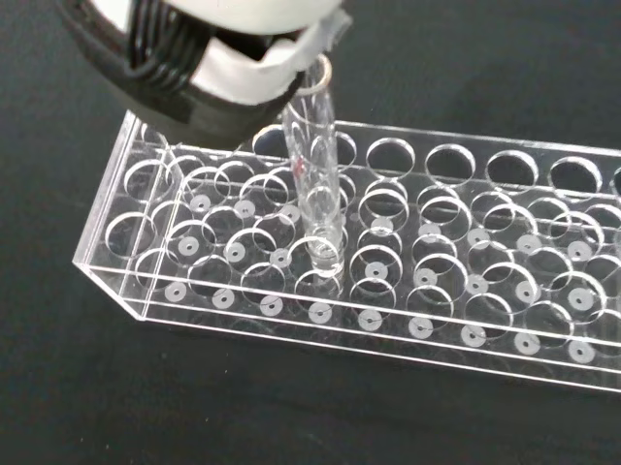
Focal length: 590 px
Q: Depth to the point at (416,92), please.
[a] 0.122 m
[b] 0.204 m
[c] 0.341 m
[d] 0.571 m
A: c
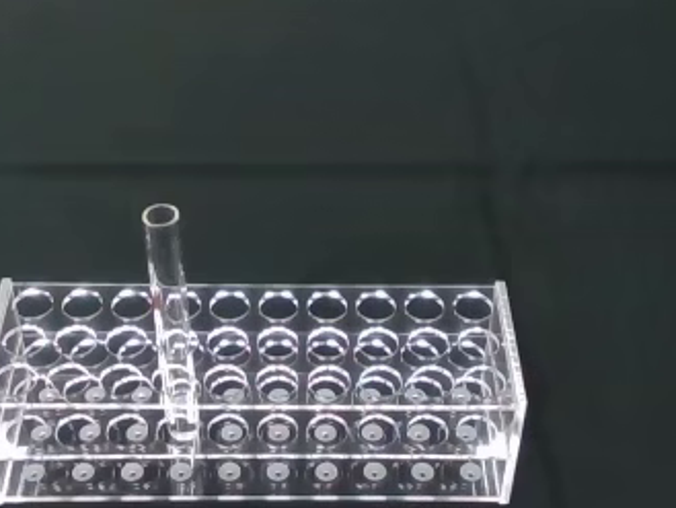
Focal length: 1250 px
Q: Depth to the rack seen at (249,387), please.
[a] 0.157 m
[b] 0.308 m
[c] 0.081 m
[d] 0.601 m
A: d
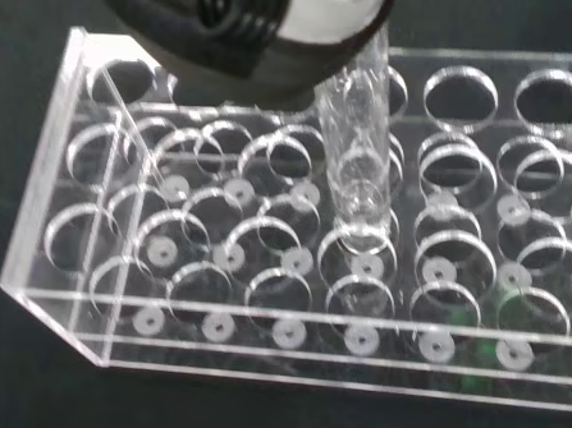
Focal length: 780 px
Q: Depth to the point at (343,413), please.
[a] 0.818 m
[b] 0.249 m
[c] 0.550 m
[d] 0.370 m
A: b
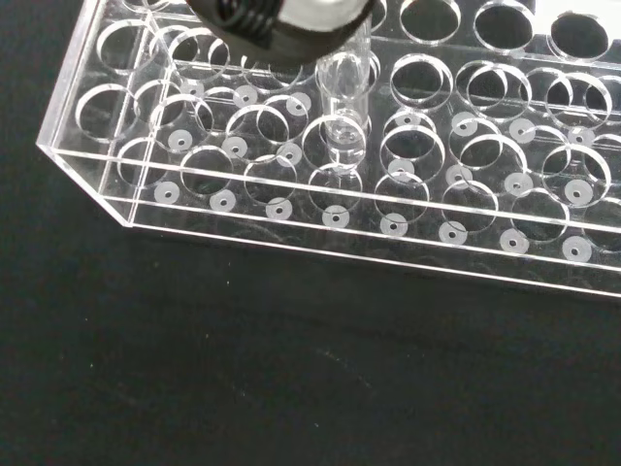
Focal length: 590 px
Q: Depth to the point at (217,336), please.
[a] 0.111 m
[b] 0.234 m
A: b
